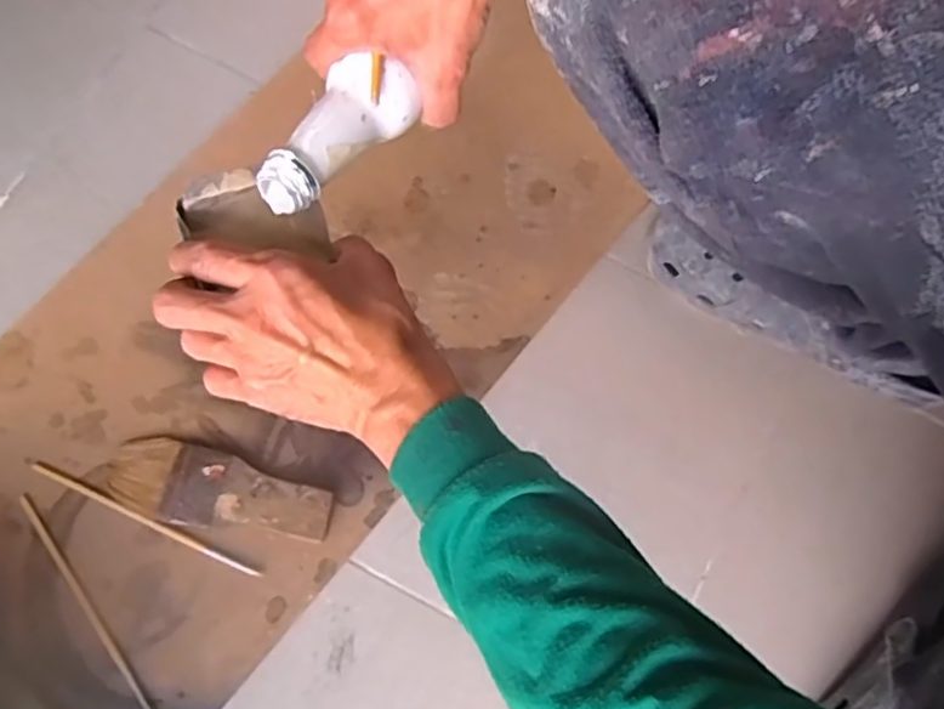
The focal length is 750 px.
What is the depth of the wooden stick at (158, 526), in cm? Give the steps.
Edges: (33, 463), (261, 576)
Actual size ≈ 17.4 cm
Size in the image = √((261 − 33)² + (576 − 463)²) = 254 px
Depth = focal length × actual size / size in the image = 750 × 17.4 / 254 = 51.4 cm
